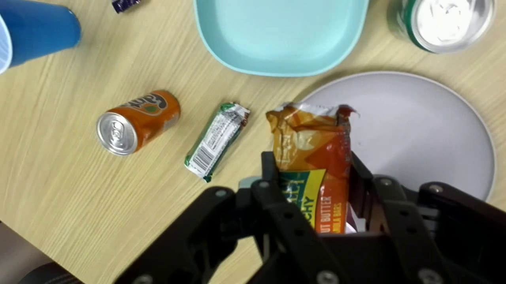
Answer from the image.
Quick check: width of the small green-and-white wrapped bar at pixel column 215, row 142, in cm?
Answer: It measures about 3.9cm.
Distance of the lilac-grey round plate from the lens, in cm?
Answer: Estimated at 34.2cm.
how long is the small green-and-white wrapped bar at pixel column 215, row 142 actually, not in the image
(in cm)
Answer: 11.8cm.
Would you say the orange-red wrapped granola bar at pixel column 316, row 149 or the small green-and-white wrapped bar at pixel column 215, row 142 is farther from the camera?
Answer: The small green-and-white wrapped bar sits farther back.
